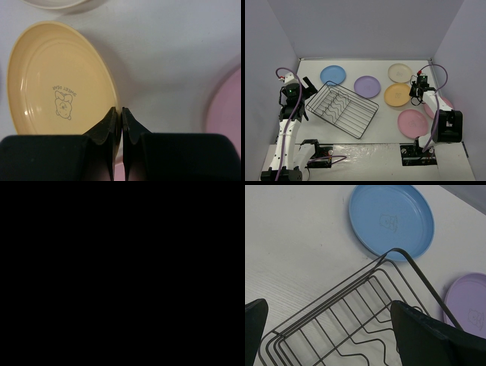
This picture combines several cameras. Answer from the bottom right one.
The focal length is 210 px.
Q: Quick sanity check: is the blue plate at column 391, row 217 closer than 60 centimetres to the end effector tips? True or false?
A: True
